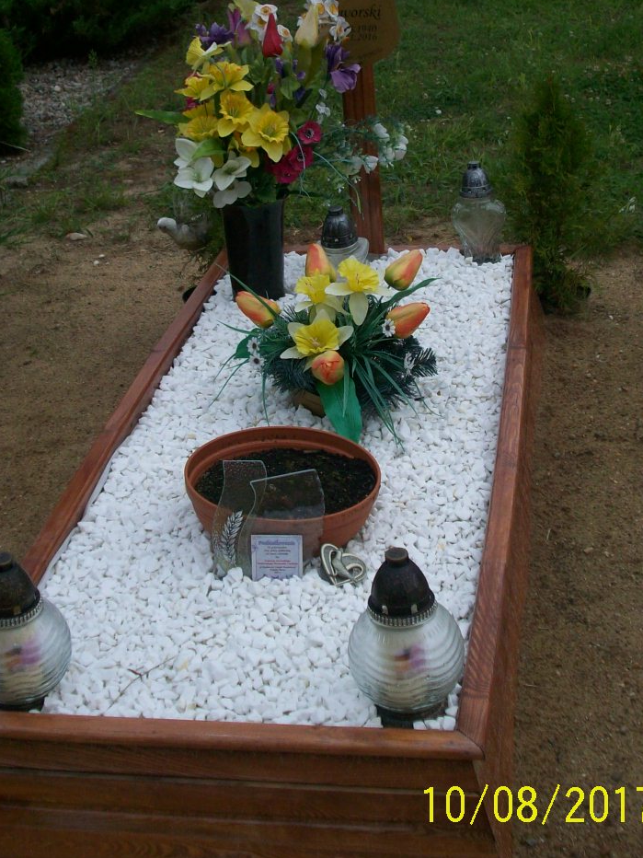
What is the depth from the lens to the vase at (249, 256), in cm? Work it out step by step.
Edge pixels: (275, 201), (275, 300)
Real span parallel to the image plane: about 23.7 cm
Apparent span = 300 - 201 = 99 px
Focal length: about 1570 px
Depth = focal length * real span / apparent span = 1570 * 23.7 / 99 = 375.8 cm
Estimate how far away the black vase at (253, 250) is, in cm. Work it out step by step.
Edge pixels: (274, 201), (275, 300)
Real span parallel to the image plane: about 23.5 cm
Apparent span = sqrt((275 - 274)^2 + (300 - 201)^2) = 99 px
Depth = focal length * real span / apparent span = 1570 * 23.5 / 99 = 372.7 cm
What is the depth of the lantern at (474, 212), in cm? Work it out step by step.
Edge pixels: (478, 162), (465, 256)
Real span parallel to the image plane: about 23.4 cm
Apparent span = sqrt((478 - 465)^2 + (256 - 162)^2) = 95 px
Depth = focal length * real span / apparent span = 1570 * 23.4 / 95 = 386.7 cm
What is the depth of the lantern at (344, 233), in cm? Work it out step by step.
Edge pixels: (331, 206), (363, 262)
Real span parallel to the image plane: about 15.2 cm
Apparent span = sqrt((363 - 331)^2 + (262 - 206)^2) = 64 px
Depth = focal length * real span / apparent span = 1570 * 15.2 / 64 = 372.9 cm
